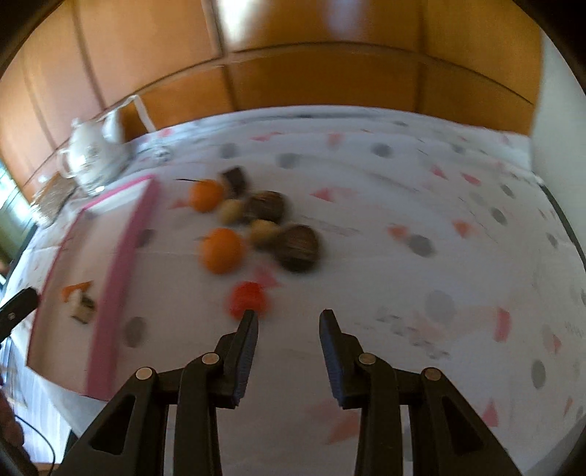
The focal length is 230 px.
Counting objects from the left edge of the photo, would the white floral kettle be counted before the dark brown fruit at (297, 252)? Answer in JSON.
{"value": "yes"}

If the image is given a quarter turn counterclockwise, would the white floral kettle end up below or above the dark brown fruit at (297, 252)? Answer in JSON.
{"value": "below"}

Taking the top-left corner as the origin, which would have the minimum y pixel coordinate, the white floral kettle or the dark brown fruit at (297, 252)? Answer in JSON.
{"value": "the white floral kettle"}

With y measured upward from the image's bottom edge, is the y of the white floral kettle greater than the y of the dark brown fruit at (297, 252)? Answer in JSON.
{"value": "yes"}

